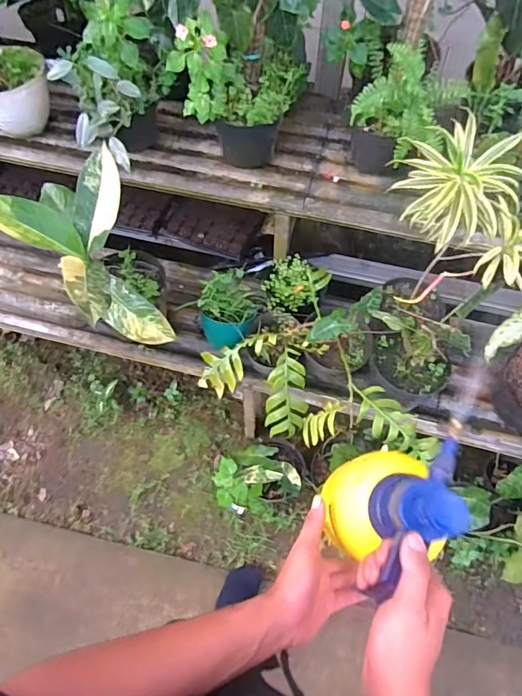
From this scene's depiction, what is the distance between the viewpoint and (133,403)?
5.418ft

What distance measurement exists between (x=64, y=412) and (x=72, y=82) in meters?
1.088

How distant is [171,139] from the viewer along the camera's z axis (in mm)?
1228

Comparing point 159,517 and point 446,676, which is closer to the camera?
point 446,676

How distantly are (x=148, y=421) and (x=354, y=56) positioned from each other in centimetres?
125.7

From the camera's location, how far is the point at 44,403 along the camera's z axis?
5.571ft

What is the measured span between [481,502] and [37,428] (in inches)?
57.36

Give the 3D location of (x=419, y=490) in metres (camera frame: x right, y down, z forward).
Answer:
(0.146, 0.131, 0.424)

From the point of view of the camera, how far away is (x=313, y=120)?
4.289ft

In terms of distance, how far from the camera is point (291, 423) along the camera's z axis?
45.16 inches

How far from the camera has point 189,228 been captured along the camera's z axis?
1.435 m

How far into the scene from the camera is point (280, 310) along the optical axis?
1.180m

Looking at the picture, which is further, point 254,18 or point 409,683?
point 254,18

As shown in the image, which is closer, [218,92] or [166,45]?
[218,92]

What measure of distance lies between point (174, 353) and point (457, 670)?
1145 mm

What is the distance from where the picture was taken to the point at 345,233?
6.709 feet

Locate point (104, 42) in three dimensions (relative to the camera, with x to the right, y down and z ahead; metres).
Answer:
(-0.355, -0.692, 1.049)

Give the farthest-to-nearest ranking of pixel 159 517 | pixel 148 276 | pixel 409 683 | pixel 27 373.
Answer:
pixel 27 373, pixel 159 517, pixel 148 276, pixel 409 683

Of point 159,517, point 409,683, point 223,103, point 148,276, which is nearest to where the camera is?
point 409,683

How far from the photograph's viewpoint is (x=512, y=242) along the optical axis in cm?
93.6

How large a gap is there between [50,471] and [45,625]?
45.6 cm

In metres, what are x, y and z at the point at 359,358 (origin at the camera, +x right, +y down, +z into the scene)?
(0.246, 0.027, 1.154)

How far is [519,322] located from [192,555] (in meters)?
1.131
